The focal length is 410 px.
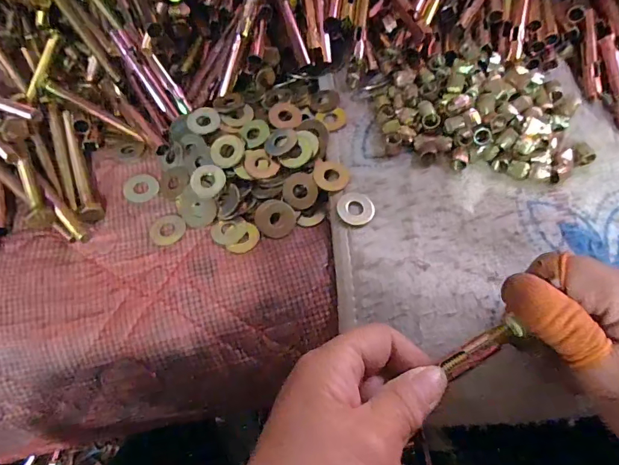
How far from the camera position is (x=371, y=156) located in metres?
0.29

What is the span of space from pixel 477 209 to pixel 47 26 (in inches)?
14.61

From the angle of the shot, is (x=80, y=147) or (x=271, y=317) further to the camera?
(x=80, y=147)

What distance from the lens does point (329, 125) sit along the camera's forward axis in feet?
1.00

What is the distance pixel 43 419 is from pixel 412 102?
338 millimetres

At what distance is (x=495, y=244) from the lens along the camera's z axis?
0.861 ft

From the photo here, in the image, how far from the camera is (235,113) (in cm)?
31.2

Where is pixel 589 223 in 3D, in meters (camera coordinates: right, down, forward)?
(0.179, -0.006, 0.262)

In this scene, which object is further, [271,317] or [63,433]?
[63,433]

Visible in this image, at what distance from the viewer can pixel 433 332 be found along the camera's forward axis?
0.24 metres

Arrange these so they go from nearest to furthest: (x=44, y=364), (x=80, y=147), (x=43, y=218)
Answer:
(x=44, y=364)
(x=43, y=218)
(x=80, y=147)

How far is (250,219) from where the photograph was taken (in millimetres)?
284

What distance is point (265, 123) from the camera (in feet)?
0.99

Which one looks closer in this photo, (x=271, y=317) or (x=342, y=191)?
(x=271, y=317)

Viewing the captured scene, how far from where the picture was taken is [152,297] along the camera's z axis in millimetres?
257

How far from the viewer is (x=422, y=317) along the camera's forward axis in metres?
0.24

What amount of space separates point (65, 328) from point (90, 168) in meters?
0.12

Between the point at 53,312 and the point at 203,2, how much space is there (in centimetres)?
24.5

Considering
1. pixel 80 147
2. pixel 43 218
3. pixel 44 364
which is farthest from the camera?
pixel 80 147

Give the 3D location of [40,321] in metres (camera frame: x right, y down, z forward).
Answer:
(-0.166, 0.055, 0.251)

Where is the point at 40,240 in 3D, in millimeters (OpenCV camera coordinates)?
(-184, 5, 280)

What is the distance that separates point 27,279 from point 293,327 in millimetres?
173

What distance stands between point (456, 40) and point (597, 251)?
7.36 inches
